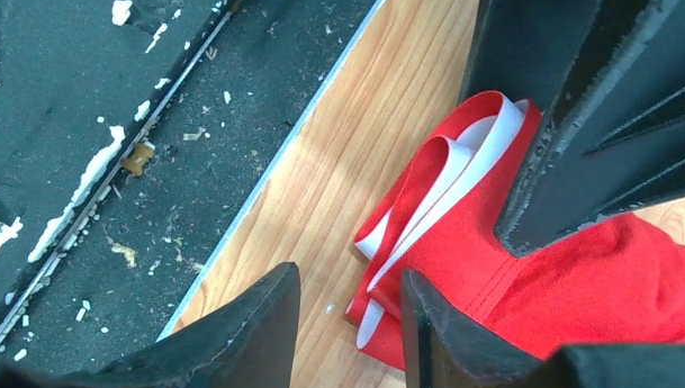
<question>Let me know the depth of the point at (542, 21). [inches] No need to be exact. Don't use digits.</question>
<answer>six inches</answer>
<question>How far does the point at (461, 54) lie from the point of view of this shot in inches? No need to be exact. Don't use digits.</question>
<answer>seven inches</answer>
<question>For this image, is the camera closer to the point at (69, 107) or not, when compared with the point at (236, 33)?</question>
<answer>yes</answer>
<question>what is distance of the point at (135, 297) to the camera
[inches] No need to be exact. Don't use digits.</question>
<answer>six inches</answer>
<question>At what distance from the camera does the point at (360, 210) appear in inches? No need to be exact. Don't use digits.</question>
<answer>six inches</answer>
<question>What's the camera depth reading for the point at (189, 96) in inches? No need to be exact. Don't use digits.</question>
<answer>seven inches</answer>
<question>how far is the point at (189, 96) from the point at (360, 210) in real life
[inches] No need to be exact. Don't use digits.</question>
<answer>three inches</answer>
